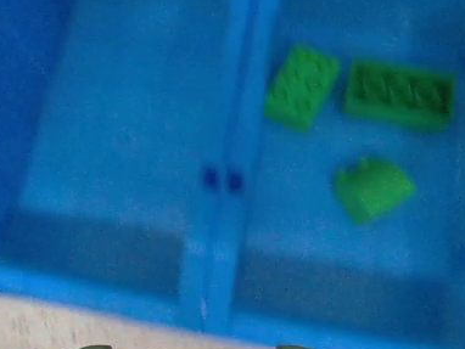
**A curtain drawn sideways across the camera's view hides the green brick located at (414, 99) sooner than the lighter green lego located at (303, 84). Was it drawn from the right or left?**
right

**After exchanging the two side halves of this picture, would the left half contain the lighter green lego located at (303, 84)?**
yes

